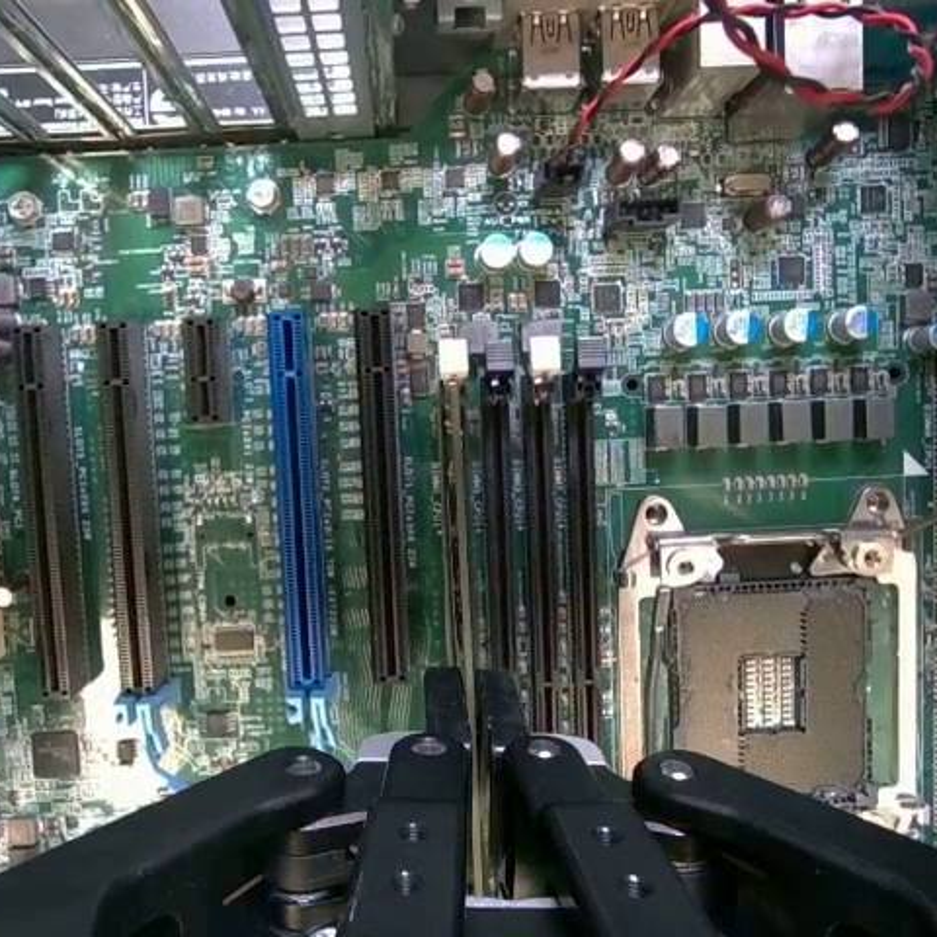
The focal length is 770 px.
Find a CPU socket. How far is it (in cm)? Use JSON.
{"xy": [774, 682], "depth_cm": 19.5}
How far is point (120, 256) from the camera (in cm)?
18.9
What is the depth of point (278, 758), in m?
0.106
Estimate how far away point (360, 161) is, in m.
0.188
